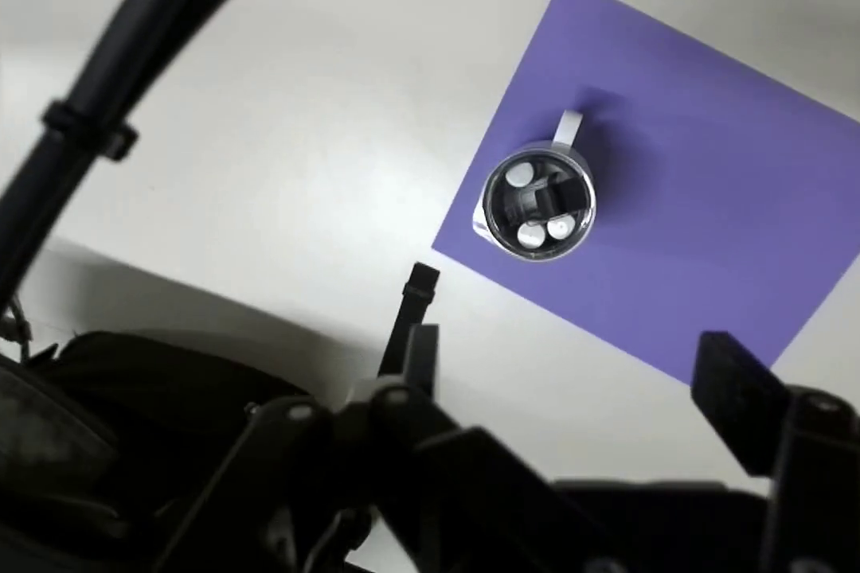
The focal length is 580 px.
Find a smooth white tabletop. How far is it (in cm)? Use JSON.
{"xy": [268, 168], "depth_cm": 56.7}
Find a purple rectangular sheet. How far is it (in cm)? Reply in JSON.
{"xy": [740, 214], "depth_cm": 49.9}
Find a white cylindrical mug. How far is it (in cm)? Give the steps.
Position in the image: (538, 205)
Edges: (512, 152), (582, 242)
Apparent size = √((582 − 512)² + (242 − 152)²) = 114 px
Physical size ≈ 8.4 cm
Depth = focal length × physical size ÷ apparent size = 580 × 8.4 ÷ 114 = 42.7 cm
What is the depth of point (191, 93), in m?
0.56
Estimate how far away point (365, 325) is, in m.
0.60
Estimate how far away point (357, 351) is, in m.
0.61
